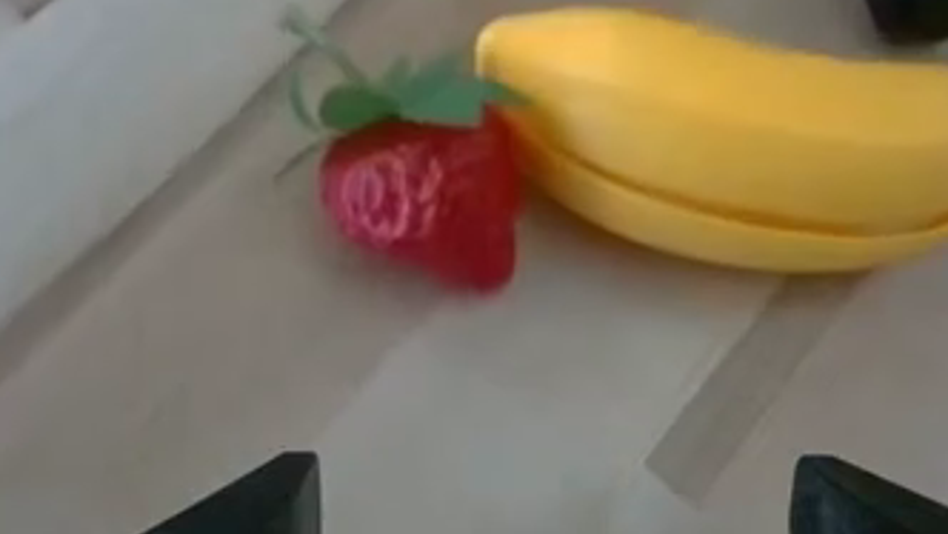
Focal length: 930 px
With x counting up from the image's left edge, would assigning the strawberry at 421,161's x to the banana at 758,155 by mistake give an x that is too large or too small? too small
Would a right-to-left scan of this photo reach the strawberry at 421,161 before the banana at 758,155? no
